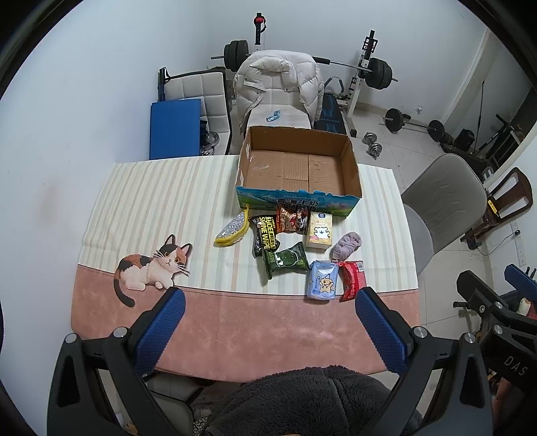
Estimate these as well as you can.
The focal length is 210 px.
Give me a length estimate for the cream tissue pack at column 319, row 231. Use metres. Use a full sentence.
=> A ruler laid along the cream tissue pack at column 319, row 231 would read about 0.093 metres.
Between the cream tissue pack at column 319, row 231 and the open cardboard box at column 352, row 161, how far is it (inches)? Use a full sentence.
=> Measured in 3D, the distance from the open cardboard box at column 352, row 161 to the cream tissue pack at column 319, row 231 is 9.3 inches.
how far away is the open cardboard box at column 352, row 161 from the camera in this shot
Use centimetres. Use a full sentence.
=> The range from the camera to the open cardboard box at column 352, row 161 is 54.8 centimetres.
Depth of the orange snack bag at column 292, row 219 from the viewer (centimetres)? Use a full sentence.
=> The estimated depth of the orange snack bag at column 292, row 219 from the camera is 52.3 centimetres.
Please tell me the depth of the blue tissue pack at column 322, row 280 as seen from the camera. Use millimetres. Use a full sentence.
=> The camera is separated from the blue tissue pack at column 322, row 280 by 474 millimetres.
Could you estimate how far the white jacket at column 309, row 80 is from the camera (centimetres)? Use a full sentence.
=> From where the picture was taken, the white jacket at column 309, row 80 is about 104.2 centimetres away.
